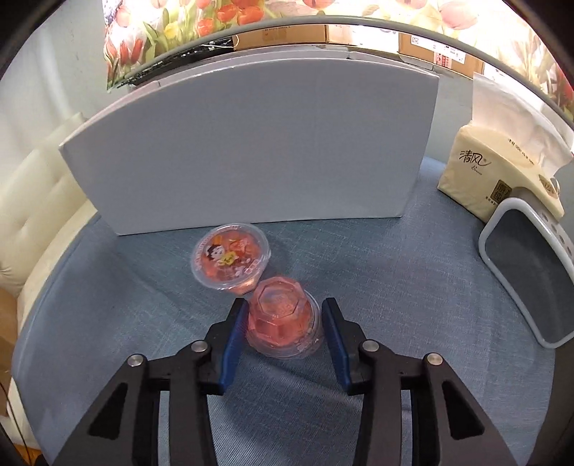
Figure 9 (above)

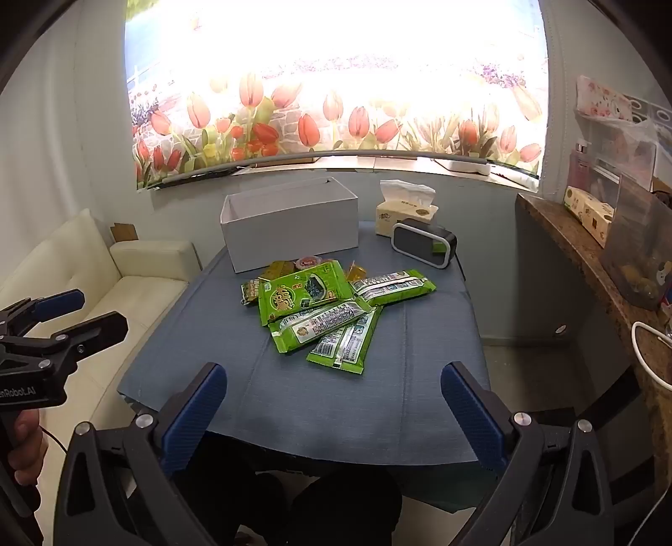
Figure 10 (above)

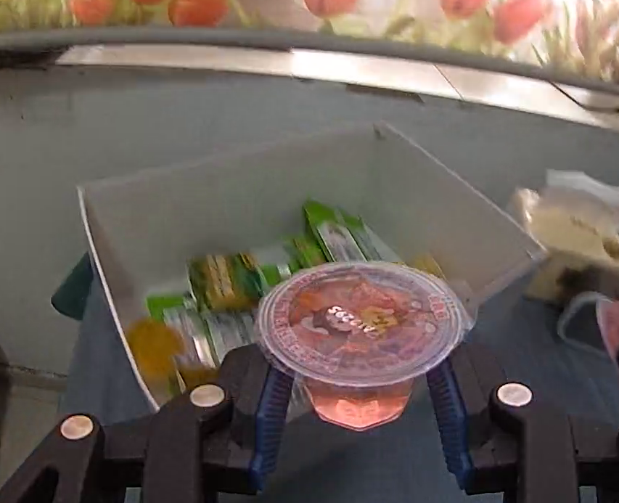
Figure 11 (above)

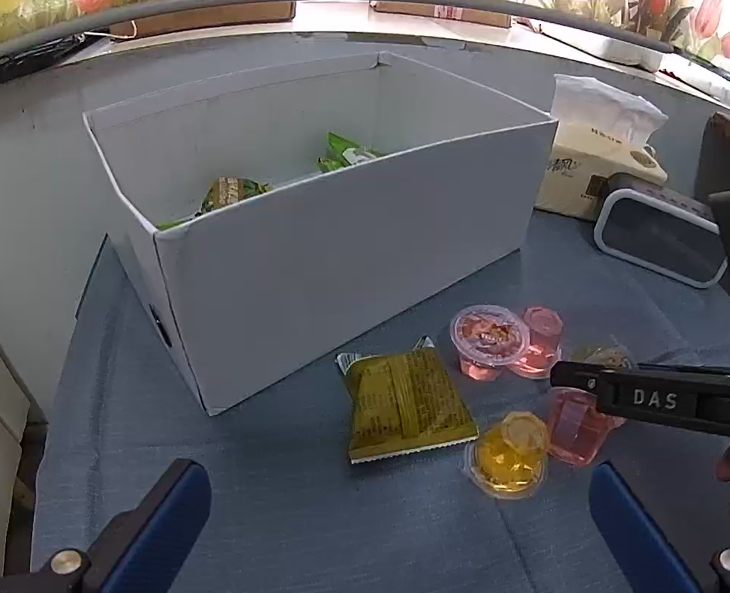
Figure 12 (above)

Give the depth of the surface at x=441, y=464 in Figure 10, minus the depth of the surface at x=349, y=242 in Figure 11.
-7.0 in
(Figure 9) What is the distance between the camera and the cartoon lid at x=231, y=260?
~4.8 in
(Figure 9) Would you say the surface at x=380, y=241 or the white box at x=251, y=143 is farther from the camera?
the surface at x=380, y=241
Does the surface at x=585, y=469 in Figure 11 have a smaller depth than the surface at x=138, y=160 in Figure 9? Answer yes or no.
yes
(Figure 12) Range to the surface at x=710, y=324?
~12.8 in
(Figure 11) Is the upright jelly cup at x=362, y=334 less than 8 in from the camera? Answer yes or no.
yes
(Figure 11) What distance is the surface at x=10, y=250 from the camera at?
~23.0 in
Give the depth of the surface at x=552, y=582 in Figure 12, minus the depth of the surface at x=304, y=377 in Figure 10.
-6.3 in
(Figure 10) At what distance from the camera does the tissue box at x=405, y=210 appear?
~22.0 in
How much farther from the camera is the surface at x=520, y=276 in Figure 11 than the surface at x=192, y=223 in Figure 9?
4.7 in
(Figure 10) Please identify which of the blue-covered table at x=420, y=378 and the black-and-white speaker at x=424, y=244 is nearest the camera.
the blue-covered table
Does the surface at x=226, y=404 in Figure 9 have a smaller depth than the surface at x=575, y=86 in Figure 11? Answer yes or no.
yes
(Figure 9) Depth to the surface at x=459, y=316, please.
~4.4 in
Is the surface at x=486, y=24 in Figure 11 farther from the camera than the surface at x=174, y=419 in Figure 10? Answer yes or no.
yes
